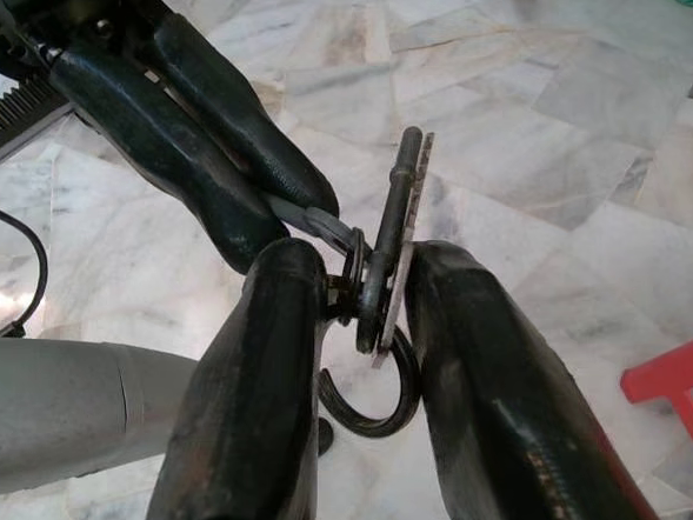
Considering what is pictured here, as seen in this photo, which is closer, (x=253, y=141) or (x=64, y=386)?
(x=253, y=141)

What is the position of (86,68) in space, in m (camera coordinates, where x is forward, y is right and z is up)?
(0.118, -0.065, 0.048)

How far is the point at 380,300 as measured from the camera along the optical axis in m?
0.091

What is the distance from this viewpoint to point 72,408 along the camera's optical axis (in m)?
0.296

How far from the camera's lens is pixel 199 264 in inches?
41.12

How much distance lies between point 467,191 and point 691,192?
1.578 ft

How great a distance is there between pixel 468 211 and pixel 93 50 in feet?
3.249

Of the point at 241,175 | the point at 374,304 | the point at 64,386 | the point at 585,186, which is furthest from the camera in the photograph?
the point at 585,186

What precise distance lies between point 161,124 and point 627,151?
1.228m

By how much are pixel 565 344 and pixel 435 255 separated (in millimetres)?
911

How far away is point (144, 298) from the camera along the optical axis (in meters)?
1.016

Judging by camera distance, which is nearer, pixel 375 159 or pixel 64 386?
pixel 64 386

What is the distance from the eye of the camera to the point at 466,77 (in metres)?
1.285

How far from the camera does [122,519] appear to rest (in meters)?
0.881

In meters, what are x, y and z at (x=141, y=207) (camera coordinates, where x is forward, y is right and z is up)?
(1.143, -0.489, 0.125)

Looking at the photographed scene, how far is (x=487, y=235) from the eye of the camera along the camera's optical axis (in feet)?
3.336

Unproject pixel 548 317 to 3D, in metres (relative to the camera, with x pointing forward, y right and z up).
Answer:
(0.917, 0.392, -0.111)

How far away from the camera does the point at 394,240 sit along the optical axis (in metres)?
0.098

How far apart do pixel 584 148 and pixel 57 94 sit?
3.907 feet

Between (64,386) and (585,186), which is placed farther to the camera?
(585,186)

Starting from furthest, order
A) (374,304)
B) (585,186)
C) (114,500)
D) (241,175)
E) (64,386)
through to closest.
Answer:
(585,186) → (114,500) → (64,386) → (241,175) → (374,304)

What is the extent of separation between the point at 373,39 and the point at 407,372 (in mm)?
1495

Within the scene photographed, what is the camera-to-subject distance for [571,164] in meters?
1.094
